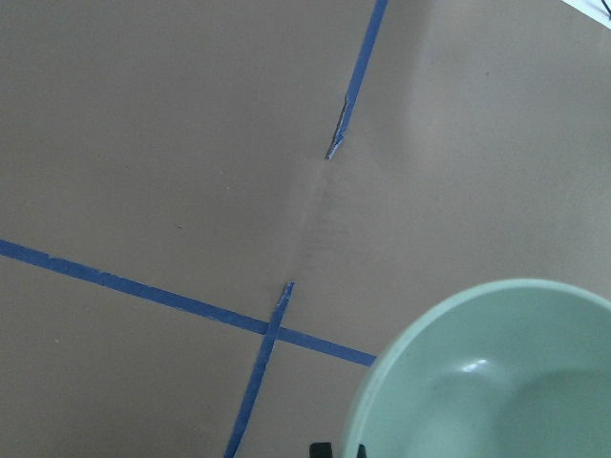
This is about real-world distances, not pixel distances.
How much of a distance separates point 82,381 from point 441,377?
24.8cm

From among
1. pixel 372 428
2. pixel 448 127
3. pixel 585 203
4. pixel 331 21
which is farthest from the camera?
pixel 585 203

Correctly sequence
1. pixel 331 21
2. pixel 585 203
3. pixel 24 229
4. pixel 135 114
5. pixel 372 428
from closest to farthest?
pixel 372 428 < pixel 24 229 < pixel 135 114 < pixel 331 21 < pixel 585 203

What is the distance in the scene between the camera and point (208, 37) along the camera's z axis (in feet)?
1.17

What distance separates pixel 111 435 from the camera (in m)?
0.31

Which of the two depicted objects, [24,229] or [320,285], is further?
[320,285]

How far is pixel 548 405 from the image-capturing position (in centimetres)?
19.8

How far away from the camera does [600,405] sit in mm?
190

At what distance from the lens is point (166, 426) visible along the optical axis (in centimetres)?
32.4

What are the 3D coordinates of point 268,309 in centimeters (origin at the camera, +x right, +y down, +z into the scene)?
(-3.0, 6.2, 35.2)

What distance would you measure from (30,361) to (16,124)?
0.542 ft

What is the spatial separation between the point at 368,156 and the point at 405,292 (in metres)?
0.12

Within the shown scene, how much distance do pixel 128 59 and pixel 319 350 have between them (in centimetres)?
27.1

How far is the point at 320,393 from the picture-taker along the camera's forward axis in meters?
0.36

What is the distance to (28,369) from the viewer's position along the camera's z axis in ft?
0.99

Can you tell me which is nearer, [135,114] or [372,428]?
[372,428]

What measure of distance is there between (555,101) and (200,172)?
0.37 m

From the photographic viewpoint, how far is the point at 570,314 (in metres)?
0.19

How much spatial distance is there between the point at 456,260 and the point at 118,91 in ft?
1.04

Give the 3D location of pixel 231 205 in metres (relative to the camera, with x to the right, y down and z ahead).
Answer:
(-0.059, -0.021, 0.351)

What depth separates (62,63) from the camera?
0.32 m

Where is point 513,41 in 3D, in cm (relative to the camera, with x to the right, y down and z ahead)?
(20.8, -19.2, 44.6)

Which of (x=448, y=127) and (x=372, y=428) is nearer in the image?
(x=372, y=428)
